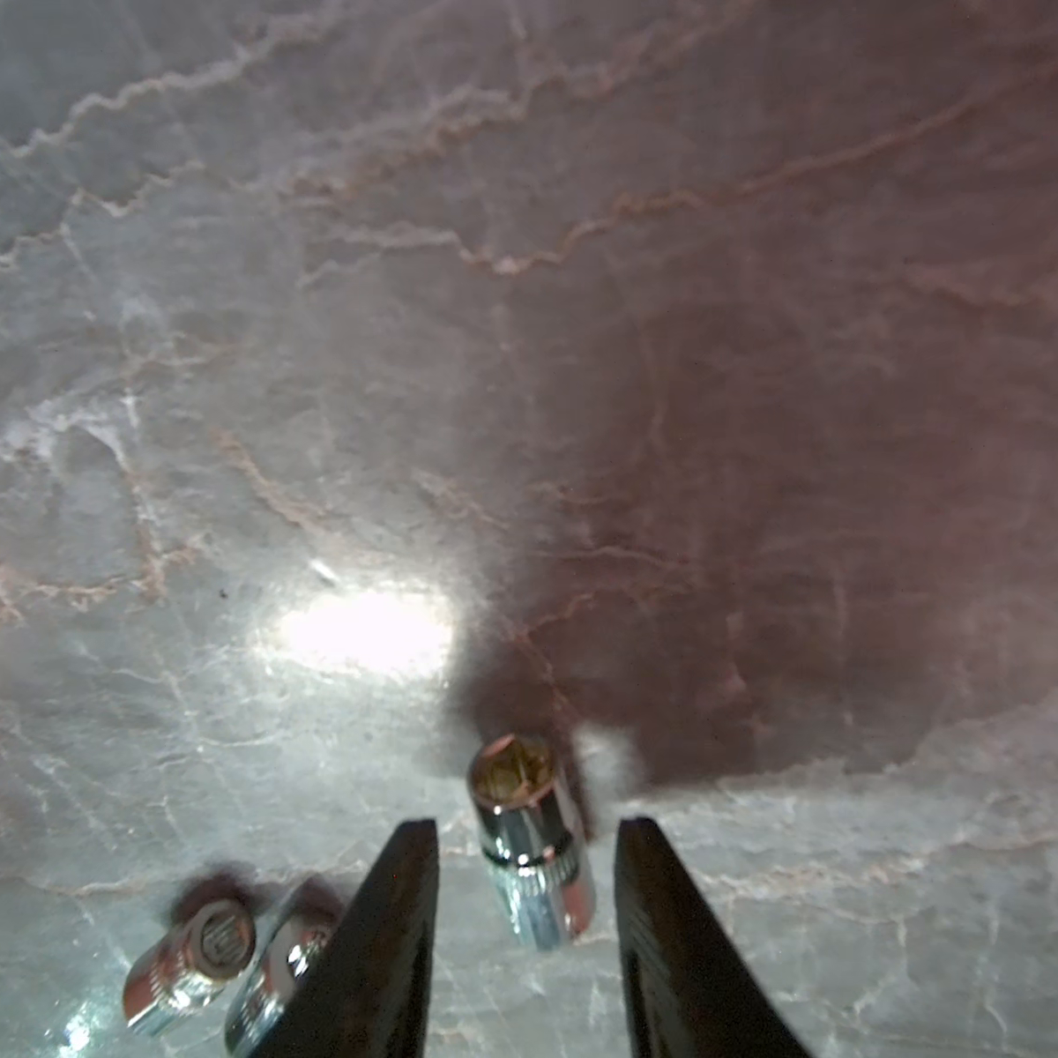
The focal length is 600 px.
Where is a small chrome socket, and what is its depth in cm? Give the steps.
Position in the image: (519, 791)
Endpoints: (483, 855), (582, 827)
Apparent span = sqrt((582 - 483)^2 + (855 - 827)^2) = 103 px
Physical span: about 1.6 cm
Depth = focal length * physical span / apparent span = 600 * 1.6 / 103 = 9.3 cm
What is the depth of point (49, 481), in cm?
9.7
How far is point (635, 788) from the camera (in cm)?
10.4
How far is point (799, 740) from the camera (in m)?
0.097
